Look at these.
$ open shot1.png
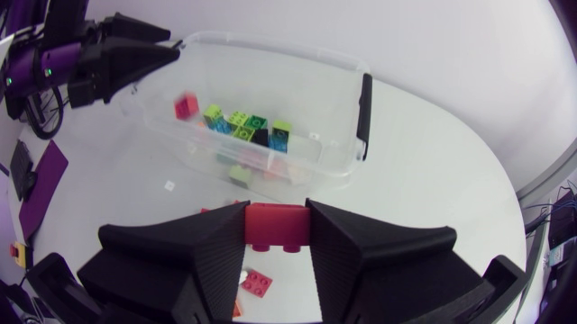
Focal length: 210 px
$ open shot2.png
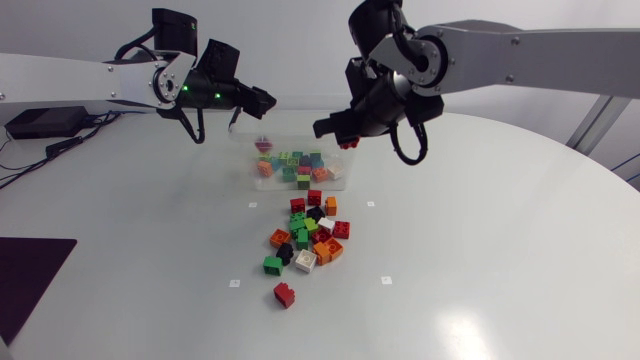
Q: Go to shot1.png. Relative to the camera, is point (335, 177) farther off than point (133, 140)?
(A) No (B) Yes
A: A
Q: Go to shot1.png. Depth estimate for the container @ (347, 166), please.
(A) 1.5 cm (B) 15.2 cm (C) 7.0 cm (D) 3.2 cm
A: B
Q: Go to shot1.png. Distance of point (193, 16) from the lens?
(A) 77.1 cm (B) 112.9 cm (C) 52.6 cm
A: C
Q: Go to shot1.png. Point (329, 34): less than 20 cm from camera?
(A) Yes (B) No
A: B
